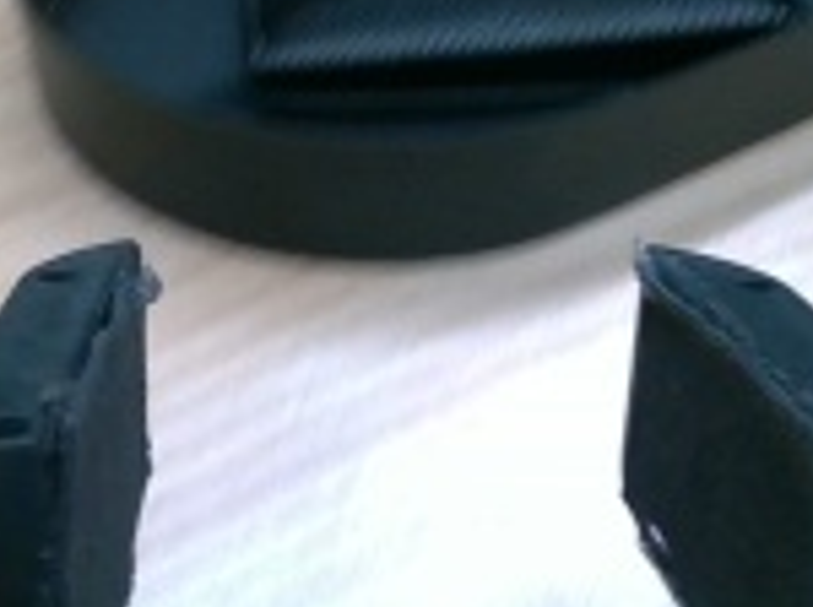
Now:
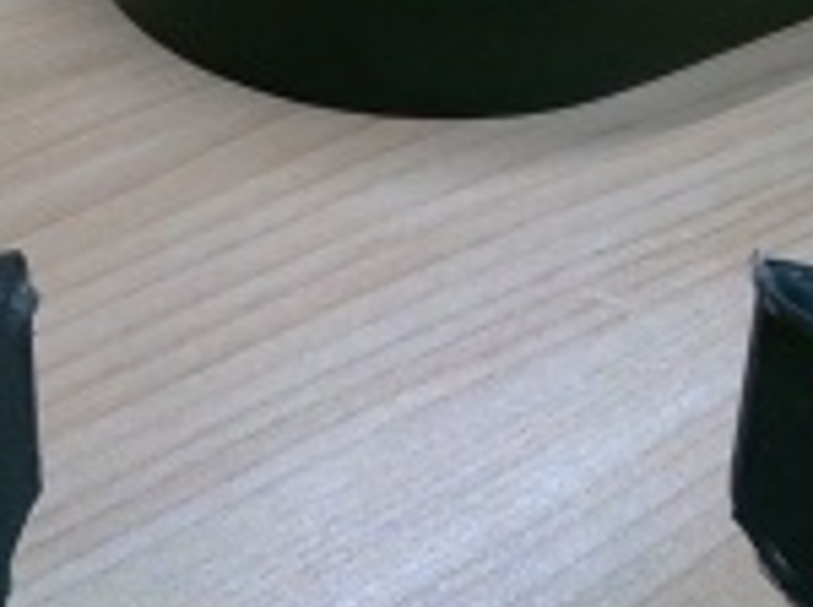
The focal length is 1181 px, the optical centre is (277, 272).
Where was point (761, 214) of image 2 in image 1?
hidden
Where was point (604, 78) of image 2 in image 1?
[559, 217]
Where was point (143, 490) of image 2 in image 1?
out of view
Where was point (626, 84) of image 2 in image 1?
[585, 218]
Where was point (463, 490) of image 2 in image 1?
out of view
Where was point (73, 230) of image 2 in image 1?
out of view
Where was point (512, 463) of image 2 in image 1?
out of view
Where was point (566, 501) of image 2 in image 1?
out of view
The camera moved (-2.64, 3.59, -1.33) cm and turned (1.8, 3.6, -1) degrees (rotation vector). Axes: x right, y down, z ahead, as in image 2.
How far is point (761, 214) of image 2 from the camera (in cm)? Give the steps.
In image 1: hidden, so can't triangulate
Depth by eye ≈ 21.2 cm
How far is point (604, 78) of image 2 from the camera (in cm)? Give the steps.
In image 1: (559, 217)
Lens distortion: small
Without the rotation = (559, 217) rotated by (-1.8, -3.6, 1) degrees = (482, 259)
Shift in y = 259 − 78 = 181 px
Pixels from centre = 259 − 272 = -13 px
Depth = (focal length × move down − pixels from centre × move ahead) / shift = (1181 × 3.59 − (-13) × (-1.33)) / 181 = (4239.79 − 17.29) / 181 = 4222.5 / 181 = 23.3 cm
